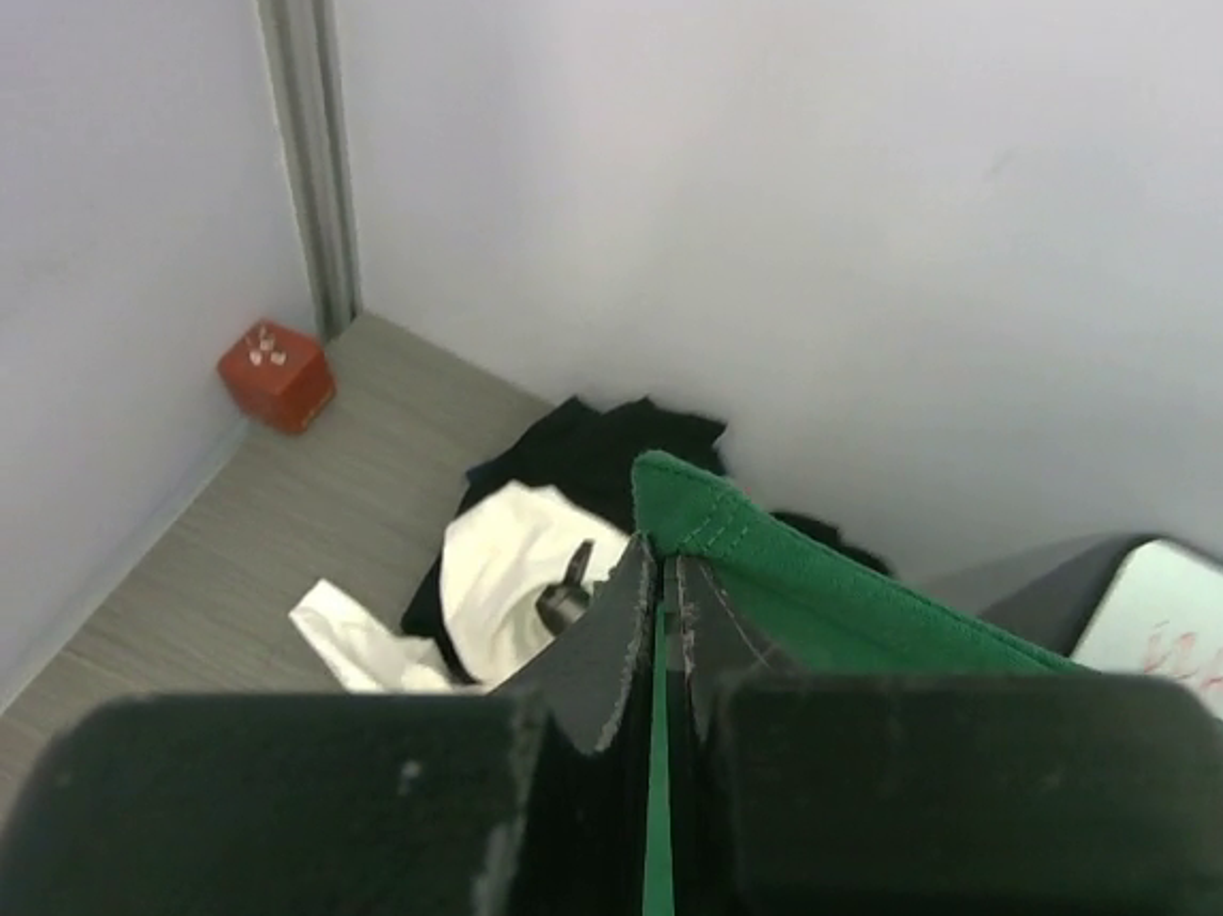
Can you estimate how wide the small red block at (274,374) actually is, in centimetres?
8 cm

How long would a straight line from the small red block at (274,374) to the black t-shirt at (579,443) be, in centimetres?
23 cm

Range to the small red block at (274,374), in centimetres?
60 cm

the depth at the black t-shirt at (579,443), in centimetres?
60 cm

